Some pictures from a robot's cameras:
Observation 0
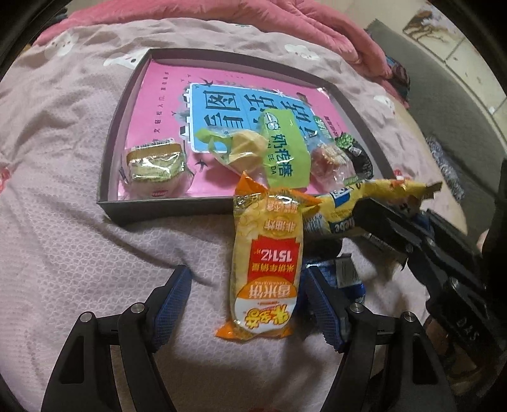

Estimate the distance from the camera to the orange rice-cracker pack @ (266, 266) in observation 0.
Roughly 0.097 metres
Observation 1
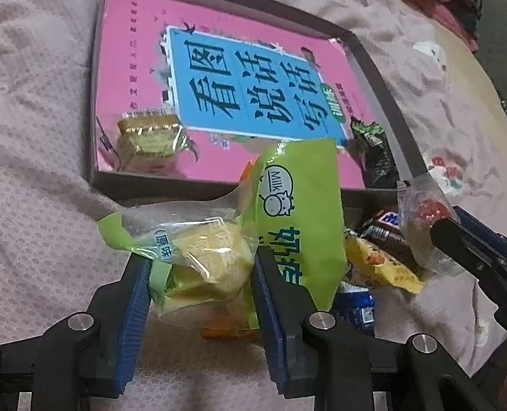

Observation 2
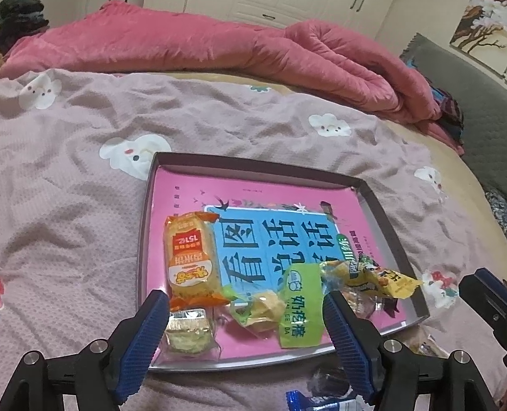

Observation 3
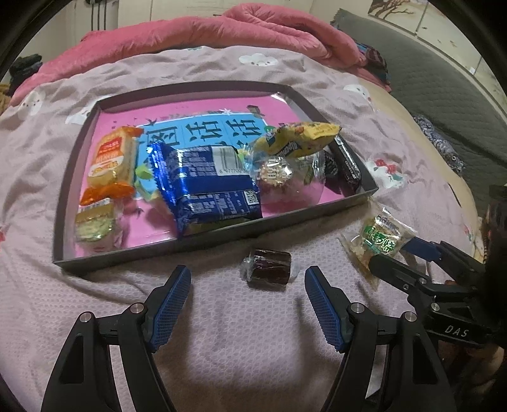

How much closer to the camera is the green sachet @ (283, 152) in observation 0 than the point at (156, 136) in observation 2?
0.170 metres
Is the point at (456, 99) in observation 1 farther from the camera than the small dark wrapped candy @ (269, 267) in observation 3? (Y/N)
Y
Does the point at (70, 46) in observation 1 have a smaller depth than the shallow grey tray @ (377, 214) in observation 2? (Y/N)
Y
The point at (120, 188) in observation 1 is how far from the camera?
Roughly 0.161 metres
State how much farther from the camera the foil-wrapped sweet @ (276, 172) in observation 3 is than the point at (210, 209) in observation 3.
Roughly 0.041 metres
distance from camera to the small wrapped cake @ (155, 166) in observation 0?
Roughly 0.105 metres
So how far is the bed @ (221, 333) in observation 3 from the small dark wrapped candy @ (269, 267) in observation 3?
Roughly 0.057 metres
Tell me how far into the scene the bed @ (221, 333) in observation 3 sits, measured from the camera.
Roughly 0.115 metres
